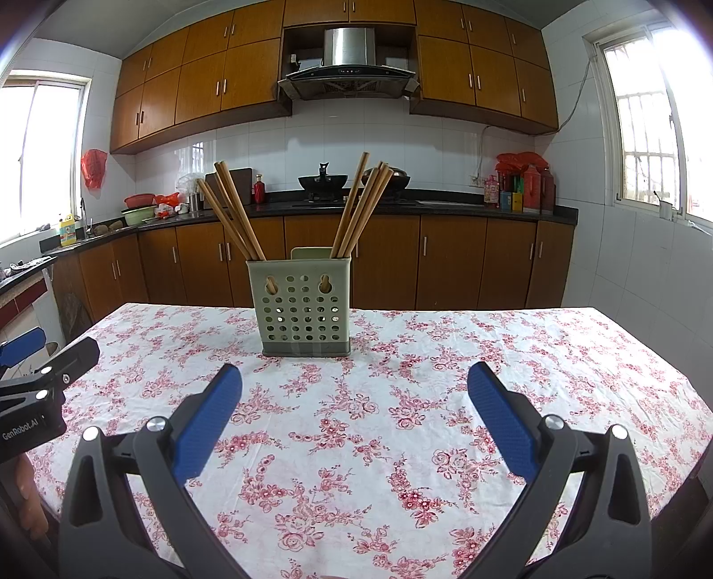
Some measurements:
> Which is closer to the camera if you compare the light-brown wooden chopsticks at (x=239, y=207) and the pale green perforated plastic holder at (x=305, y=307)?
the light-brown wooden chopsticks
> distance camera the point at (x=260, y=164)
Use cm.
178.0 cm
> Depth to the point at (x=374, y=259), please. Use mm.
1468 mm
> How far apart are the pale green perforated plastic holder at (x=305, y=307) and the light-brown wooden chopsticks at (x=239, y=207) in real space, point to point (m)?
0.146 m
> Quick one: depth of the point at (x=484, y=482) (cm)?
17.1 cm
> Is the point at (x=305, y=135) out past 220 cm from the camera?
no
